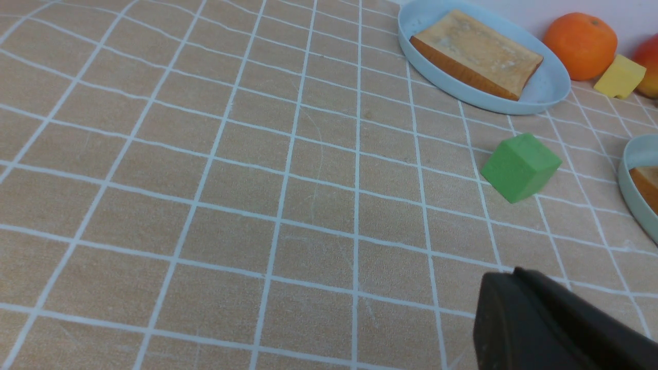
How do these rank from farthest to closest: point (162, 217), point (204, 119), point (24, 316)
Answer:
point (204, 119) → point (162, 217) → point (24, 316)

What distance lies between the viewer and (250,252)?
0.26 metres

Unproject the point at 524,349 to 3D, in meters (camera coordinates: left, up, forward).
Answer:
(-0.035, -0.029, 0.085)

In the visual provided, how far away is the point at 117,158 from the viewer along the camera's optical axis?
0.919 feet

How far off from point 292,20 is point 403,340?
349mm

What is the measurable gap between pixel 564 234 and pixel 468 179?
81mm

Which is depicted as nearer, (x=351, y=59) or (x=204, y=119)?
(x=204, y=119)

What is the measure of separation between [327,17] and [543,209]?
0.972 ft

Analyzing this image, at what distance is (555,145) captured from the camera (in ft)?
1.41

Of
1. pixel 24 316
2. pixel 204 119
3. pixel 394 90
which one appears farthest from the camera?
pixel 394 90

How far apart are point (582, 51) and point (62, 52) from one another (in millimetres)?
492

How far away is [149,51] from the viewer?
1.205ft

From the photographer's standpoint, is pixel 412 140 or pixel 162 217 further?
pixel 412 140

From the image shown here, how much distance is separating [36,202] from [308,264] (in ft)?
0.48

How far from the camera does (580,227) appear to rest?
362 millimetres

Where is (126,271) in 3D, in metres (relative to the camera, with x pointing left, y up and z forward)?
(0.102, -0.040, 0.231)

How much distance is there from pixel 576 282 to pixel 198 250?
0.25 m

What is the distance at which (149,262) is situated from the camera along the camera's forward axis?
0.778 ft

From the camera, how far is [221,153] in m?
0.31

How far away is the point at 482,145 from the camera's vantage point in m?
0.40

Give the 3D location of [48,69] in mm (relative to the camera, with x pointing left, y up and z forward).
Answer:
(194, 83, 318)

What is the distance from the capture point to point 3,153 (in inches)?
10.17

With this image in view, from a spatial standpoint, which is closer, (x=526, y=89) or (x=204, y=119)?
(x=204, y=119)
